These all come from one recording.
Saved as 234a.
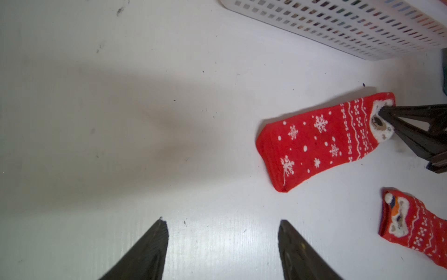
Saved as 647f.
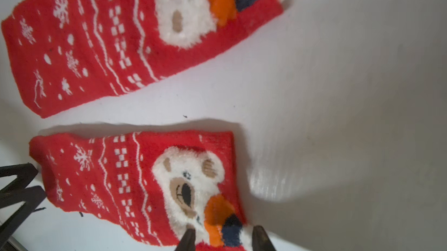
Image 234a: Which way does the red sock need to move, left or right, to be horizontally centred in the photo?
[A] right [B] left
[B]
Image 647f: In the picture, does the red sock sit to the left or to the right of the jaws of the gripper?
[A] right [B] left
[B]
